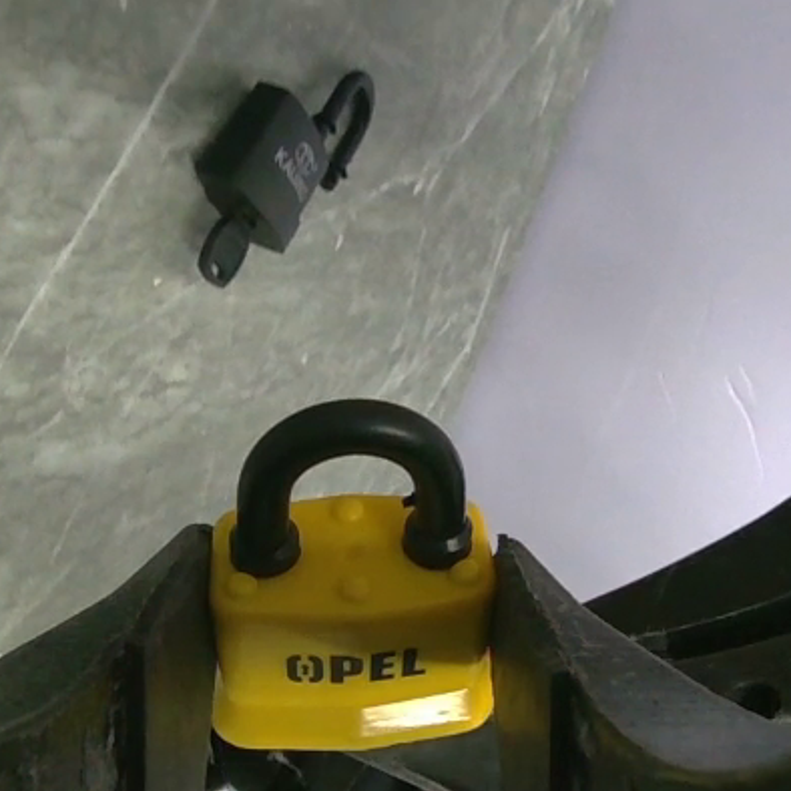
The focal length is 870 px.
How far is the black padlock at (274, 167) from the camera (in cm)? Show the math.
Physical size ≈ 4.7 cm
Opposite edges: (221, 125), (309, 195)
Size in the image = √((309 − 221)² + (195 − 125)²) = 112 px
Distance from the camera = focal length × physical size ÷ size in the image = 870 × 4.7 ÷ 112 = 36.5 cm
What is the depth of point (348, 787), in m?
0.512
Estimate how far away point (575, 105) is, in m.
0.658
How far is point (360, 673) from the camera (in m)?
0.129
